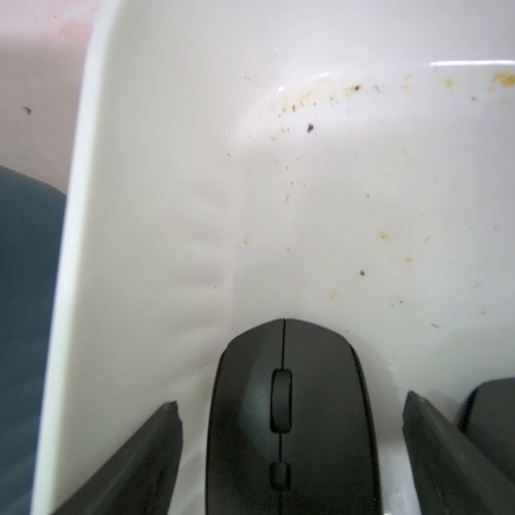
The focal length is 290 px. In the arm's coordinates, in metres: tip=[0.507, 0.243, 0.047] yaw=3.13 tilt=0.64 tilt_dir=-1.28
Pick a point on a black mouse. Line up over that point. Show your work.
Black mouse: at (286, 446)
Spot straight below the gripper: (291, 416)
Gap right in the picture ~ -0.001 m
Gap up in the picture ~ -0.007 m
Picture right, in the arm's axes = (cos(yaw), sin(yaw)) = (cos(3.13), sin(3.13)) = (-1.000, 0.012)
Picture up, in the arm's axes = (-sin(yaw), cos(yaw)) = (-0.012, -1.000)
Move = gap right * picture right + gap up * picture up = -0.001 * (-1.000, 0.012) + (-0.007) * (-0.012, -1.000) = (0.001, 0.007) m
Goal = tip + move = (0.507, 0.243) + (0.001, 0.007) = (0.508, 0.250) m
Length of the move = sqrt(0.001**2 + 0.007**2) = 0.007 m
Lined up before the move (within 0.02 m)? 0.007 < 0.02, so yes
